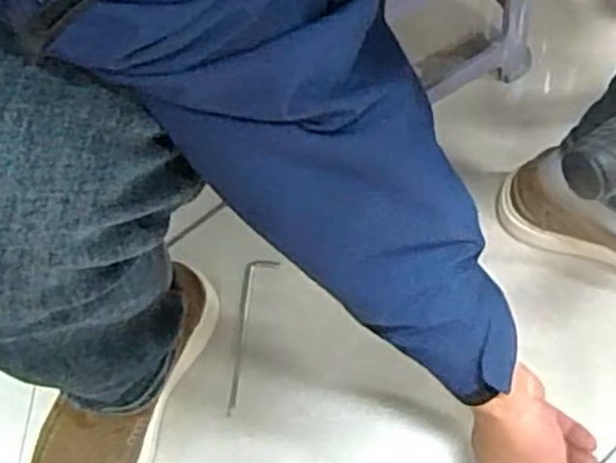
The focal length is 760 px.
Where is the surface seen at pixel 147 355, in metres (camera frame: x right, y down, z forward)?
(-0.118, 0.091, 0.565)

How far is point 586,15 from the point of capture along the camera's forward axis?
89.4 centimetres

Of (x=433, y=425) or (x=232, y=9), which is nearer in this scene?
(x=232, y=9)

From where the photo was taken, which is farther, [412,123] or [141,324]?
[141,324]

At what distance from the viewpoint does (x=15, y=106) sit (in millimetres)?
286

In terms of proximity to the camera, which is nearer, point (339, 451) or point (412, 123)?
point (412, 123)

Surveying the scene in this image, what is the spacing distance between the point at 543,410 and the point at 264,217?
11.74 inches

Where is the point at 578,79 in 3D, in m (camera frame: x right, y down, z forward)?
(0.323, -0.181, 0.894)

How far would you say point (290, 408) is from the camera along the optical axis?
2.463ft

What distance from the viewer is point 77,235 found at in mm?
306

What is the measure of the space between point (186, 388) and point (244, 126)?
47.5cm

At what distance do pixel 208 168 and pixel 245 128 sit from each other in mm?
33

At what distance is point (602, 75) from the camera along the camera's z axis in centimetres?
88.3

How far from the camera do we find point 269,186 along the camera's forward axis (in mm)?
377

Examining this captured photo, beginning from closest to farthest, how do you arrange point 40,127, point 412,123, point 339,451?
point 40,127, point 412,123, point 339,451

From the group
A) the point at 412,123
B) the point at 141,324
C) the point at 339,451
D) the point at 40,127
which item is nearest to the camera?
the point at 40,127

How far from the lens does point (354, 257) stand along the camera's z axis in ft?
1.403

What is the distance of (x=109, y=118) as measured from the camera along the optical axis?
31.3 centimetres

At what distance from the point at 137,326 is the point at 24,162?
0.292 metres

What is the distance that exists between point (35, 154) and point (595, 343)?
0.627m

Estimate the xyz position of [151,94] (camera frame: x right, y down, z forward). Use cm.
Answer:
(-6.7, -5.8, 32.8)

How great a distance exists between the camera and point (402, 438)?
74.0 cm

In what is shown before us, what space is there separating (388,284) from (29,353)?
0.204 meters
